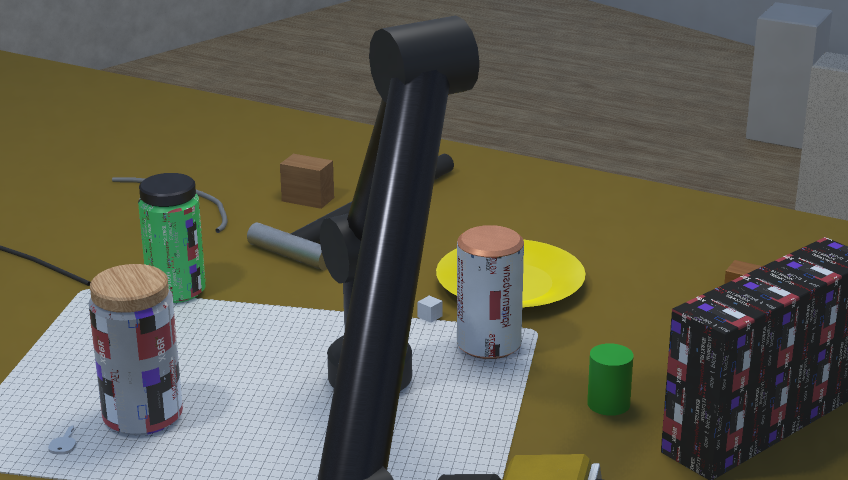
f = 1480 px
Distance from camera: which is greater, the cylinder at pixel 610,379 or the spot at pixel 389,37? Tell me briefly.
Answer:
The cylinder at pixel 610,379, by depth.
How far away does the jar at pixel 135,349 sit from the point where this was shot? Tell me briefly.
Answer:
Depth: 1.33 meters.
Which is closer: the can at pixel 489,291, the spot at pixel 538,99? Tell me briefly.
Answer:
The can at pixel 489,291 sits closer.
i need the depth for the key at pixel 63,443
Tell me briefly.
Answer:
Close to 1.36 meters.
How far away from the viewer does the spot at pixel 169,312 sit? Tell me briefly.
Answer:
Approximately 1.34 meters.
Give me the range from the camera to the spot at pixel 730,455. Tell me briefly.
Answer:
1.31 meters from the camera.
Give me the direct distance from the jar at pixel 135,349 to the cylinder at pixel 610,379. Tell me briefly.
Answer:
It comes to 0.44 meters.
